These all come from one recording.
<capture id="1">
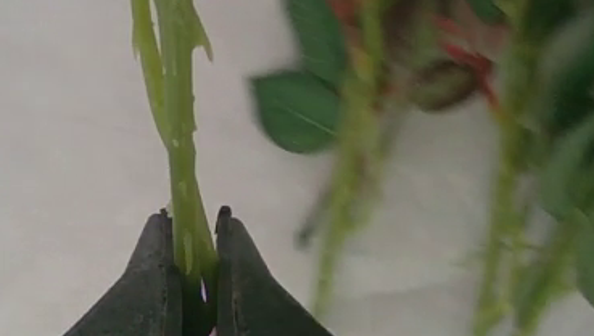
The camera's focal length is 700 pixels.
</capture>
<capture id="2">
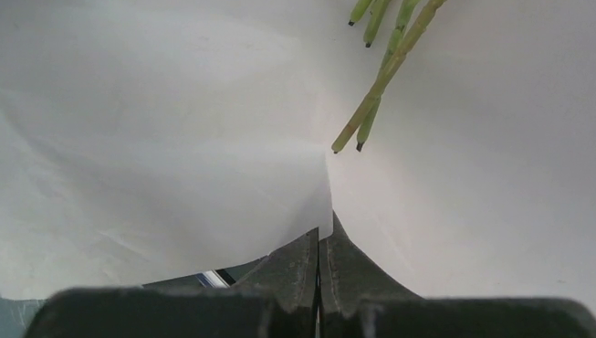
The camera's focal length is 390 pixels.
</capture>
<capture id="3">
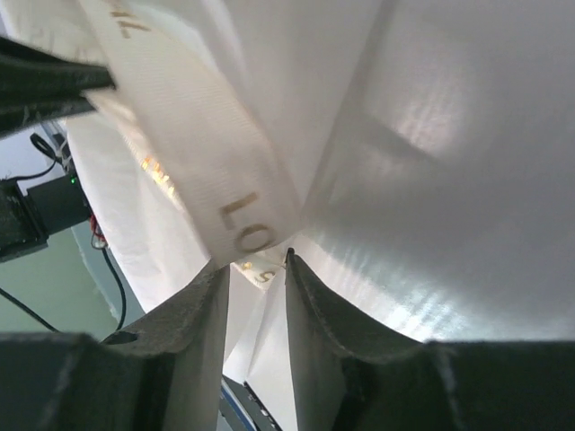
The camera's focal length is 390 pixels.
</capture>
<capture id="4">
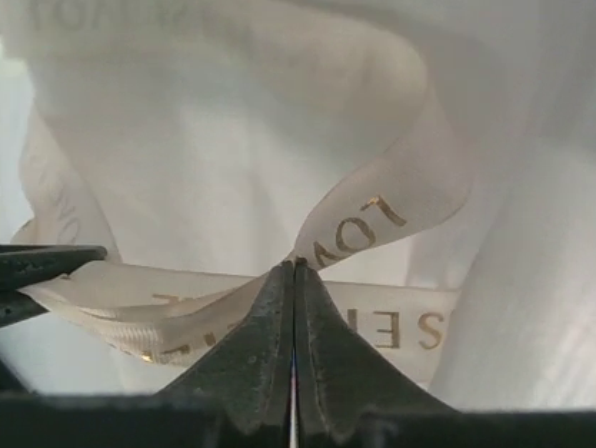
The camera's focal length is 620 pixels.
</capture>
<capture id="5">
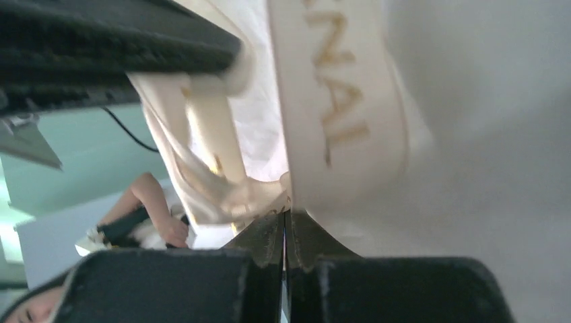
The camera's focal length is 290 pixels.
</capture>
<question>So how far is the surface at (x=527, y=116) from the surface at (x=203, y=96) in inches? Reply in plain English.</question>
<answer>The real-world distance between the surface at (x=527, y=116) and the surface at (x=203, y=96) is approximately 3.4 inches.</answer>
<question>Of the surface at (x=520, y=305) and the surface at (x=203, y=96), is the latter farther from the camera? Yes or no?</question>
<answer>No.</answer>
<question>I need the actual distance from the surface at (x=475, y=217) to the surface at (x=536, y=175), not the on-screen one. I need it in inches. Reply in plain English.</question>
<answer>The estimated distance from the surface at (x=536, y=175) to the surface at (x=475, y=217) is 1.0 inches.</answer>
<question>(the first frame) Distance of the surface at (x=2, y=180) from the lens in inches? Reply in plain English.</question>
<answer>The depth of the surface at (x=2, y=180) is 11.9 inches.</answer>
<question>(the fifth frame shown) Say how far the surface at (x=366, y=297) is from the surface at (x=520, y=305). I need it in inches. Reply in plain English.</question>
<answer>From the surface at (x=366, y=297) to the surface at (x=520, y=305) it is 4.1 inches.</answer>
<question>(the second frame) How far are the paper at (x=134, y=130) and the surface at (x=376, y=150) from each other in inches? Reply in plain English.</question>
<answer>The vector from the paper at (x=134, y=130) to the surface at (x=376, y=150) has a length of 6.2 inches.</answer>
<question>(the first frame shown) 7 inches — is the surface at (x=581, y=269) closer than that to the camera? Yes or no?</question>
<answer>No.</answer>
